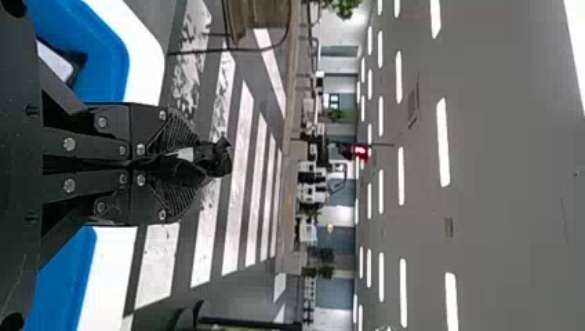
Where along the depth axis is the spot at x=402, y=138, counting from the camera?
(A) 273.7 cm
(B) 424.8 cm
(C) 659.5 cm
C
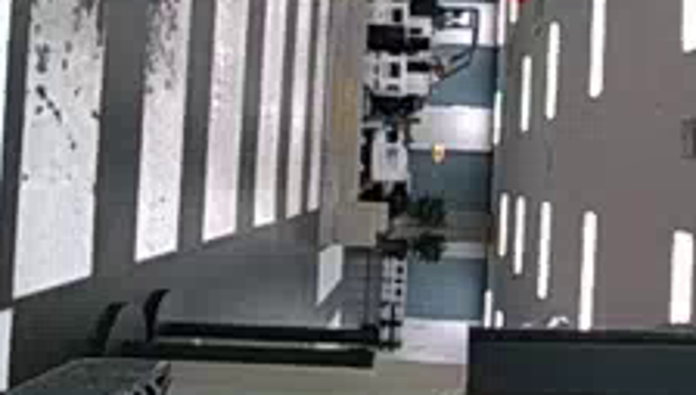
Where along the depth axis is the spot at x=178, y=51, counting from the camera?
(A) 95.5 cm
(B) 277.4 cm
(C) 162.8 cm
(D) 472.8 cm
B
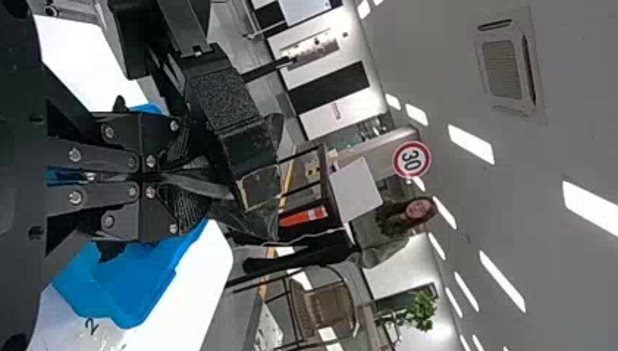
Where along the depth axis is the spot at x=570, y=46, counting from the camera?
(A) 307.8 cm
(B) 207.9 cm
B
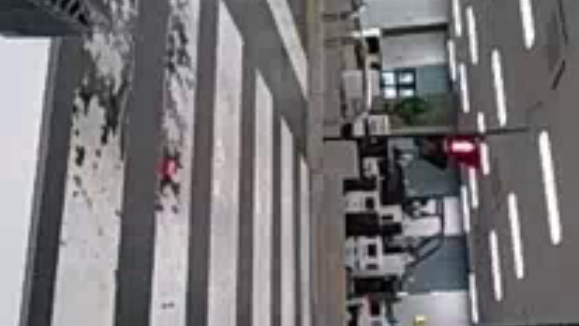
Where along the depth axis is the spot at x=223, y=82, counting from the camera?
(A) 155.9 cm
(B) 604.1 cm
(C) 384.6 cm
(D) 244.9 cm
C
